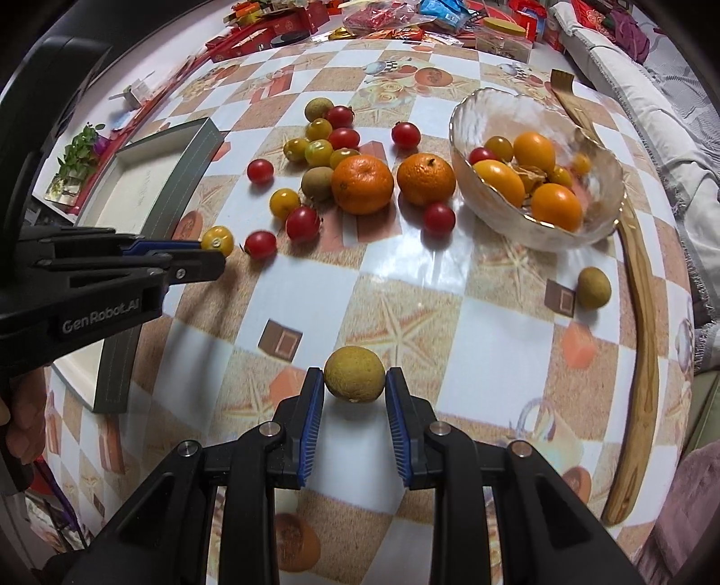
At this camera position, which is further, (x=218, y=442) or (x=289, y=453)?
(x=218, y=442)

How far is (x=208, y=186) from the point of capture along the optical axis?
0.217 metres

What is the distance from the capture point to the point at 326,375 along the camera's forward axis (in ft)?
0.408

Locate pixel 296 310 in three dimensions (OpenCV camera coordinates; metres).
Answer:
(-0.034, 0.002, 0.167)

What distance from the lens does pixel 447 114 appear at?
19.7 cm

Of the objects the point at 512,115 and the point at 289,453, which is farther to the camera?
the point at 512,115

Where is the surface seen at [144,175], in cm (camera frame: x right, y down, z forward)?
(-26.6, -16.8, 24.7)

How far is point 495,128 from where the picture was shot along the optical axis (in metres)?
0.162

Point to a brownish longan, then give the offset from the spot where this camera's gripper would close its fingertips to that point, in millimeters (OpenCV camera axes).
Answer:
[354,374], offset (-1, -8, -13)

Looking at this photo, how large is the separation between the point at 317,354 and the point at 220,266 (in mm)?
79

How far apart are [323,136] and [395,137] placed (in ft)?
0.193

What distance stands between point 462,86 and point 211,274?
0.301 meters

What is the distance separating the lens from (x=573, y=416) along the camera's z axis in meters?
0.119

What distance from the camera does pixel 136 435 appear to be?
16.1cm

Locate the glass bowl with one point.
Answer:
[603,180]

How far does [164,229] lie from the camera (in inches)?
7.71

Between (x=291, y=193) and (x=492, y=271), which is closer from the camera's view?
(x=492, y=271)

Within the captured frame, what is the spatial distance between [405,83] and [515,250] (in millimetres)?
216

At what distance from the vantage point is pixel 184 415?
6.29 inches

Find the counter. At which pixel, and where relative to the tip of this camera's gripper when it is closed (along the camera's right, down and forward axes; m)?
[450,316], offset (0.054, -0.032, 0.022)
